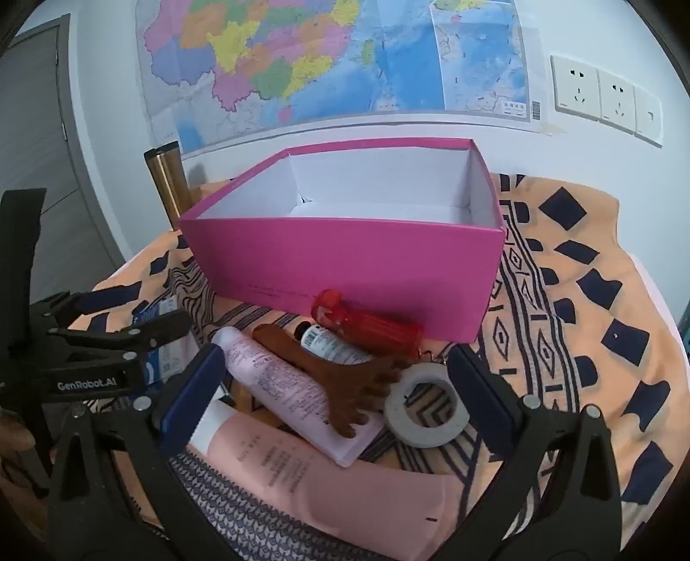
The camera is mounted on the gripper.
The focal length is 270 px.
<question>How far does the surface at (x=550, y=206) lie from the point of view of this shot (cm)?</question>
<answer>28.0 centimetres</answer>
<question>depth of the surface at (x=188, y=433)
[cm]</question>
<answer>6.5 centimetres</answer>
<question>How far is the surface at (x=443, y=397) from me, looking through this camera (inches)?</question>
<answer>6.2 inches</answer>
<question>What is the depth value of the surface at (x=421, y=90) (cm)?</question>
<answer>30.7 centimetres</answer>
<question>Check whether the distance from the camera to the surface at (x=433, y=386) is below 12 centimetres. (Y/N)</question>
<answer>N</answer>
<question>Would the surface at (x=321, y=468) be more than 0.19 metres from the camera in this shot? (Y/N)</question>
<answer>N</answer>
